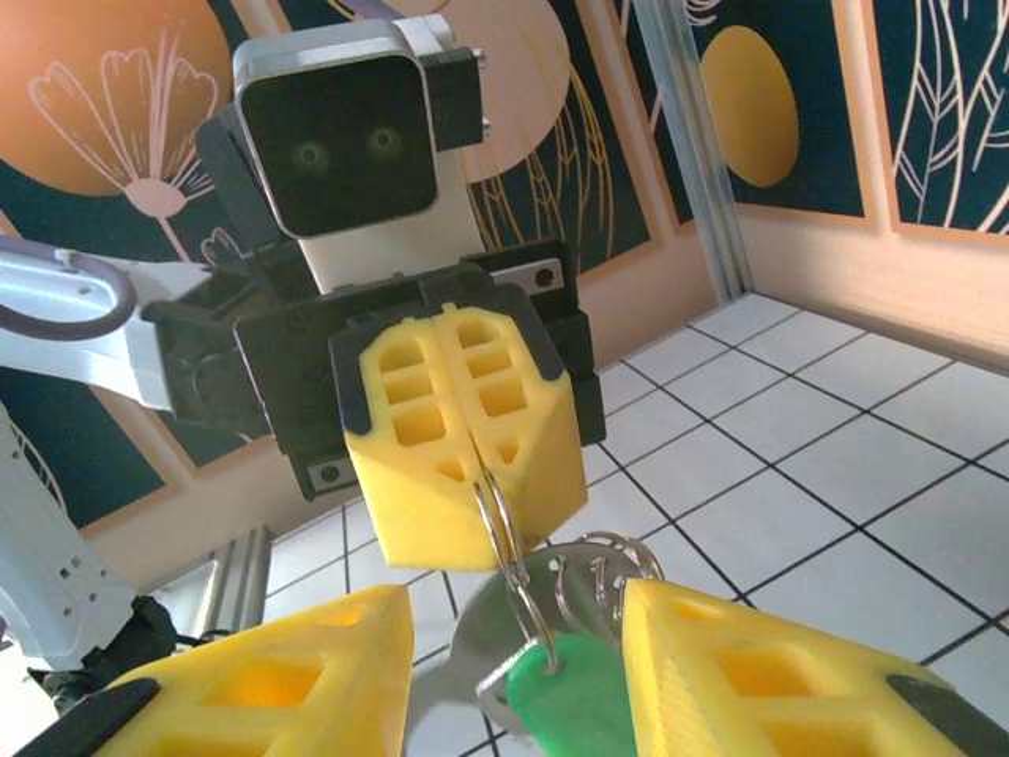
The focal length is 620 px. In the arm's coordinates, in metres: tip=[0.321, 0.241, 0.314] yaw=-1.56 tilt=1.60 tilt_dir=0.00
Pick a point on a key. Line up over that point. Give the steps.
Key: at (563, 697)
Going straight down, the gripper lands: below the image
Gap right in the image ~ -0.005 m
Gap up in the image ~ 0.017 m
Image right, in the arm's axes = (cos(yaw), sin(yaw)) = (cos(-1.56), sin(-1.56)) = (0.011, -1.000)
Image up, in the arm's axes = (-sin(yaw), cos(yaw)) = (1.000, 0.011)
Move = gap right * image right + gap up * image up = -0.005 * (0.011, -1.000) + 0.017 * (1.000, 0.011) = (0.017, 0.005) m
Target = tip + move = (0.321, 0.241) + (0.017, 0.005) = (0.338, 0.246) m
Distance to move = sqrt(0.017**2 + 0.005**2) = 0.018 m
Already lined up (within 0.02 m)? 0.018 < 0.02, so yes
